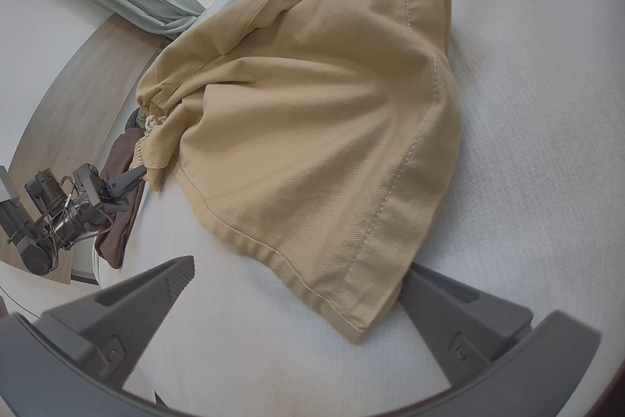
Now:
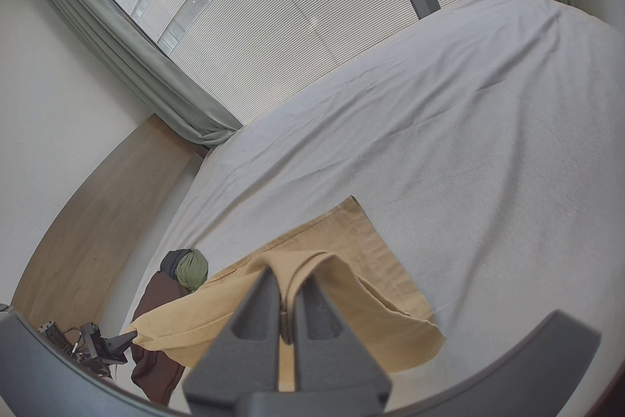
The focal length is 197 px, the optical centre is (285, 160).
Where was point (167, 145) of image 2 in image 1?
[129, 40]
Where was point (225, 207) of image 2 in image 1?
hidden
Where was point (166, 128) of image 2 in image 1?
[127, 25]
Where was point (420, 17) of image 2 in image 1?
out of view
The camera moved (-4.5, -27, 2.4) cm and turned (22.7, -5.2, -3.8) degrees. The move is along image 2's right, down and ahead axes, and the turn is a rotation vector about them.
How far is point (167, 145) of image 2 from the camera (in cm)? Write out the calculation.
Match in image 1: (129, 40)
Lens distortion: too large to triangulate
Depth by eye ≈ 115.4 cm
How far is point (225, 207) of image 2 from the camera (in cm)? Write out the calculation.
Match in image 1: hidden, so can't triangulate
Depth by eye ≈ 61.3 cm
